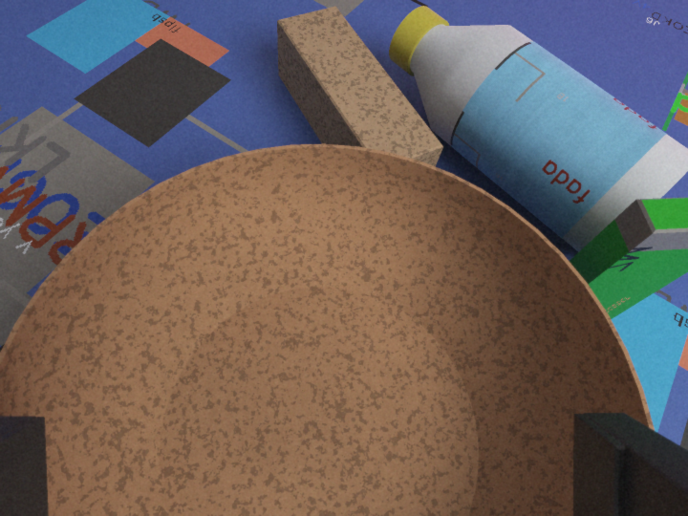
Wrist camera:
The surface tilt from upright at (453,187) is 2 deg.
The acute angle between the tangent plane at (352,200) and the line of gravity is 27 deg.
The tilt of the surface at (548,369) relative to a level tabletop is 57 deg.
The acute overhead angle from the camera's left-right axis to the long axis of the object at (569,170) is 48 deg.
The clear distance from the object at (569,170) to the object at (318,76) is 0.012 m.
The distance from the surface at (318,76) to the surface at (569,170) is 0.114 m.
